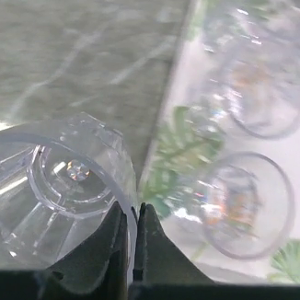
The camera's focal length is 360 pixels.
**what is distance of the spot at pixel x=15, y=38 to the camera
Measure in millimetres.**
around 315 millimetres

**Distance from camera: which is greater, the spot at pixel x=93, y=85 or the spot at pixel x=274, y=228?**
the spot at pixel x=274, y=228

**Which of the spot at pixel x=284, y=270 and the spot at pixel x=52, y=59 is the camera farther from?**
the spot at pixel x=284, y=270

**How much distance separates the camera from the spot at pixel x=209, y=263? Measure in millimetres.**
around 359 millimetres

**Kindly provide the distance between the spot at pixel x=15, y=38 and the spot at pixel x=52, y=59. Measure in millimetres.**
around 34 millimetres

